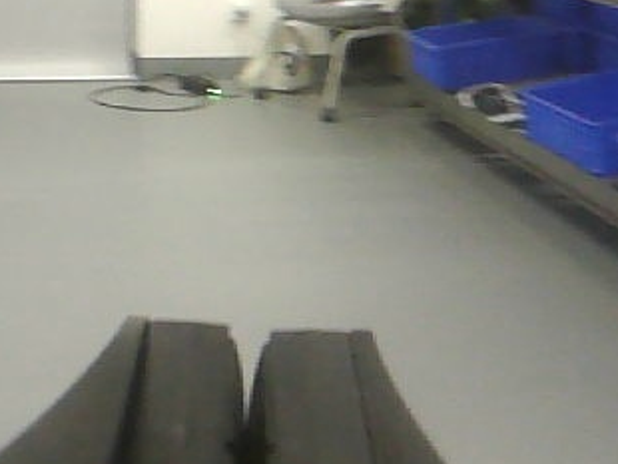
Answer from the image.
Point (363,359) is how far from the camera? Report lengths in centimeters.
I'd estimate 11.1 cm.
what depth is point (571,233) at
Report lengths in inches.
Estimated at 105.0 in.
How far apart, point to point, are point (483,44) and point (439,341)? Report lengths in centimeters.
Around 142.2 cm.
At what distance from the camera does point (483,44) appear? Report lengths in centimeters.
Close to 324.8 cm.
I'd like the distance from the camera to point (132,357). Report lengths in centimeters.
The depth is 10.4 cm.
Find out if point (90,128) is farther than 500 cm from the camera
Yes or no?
no
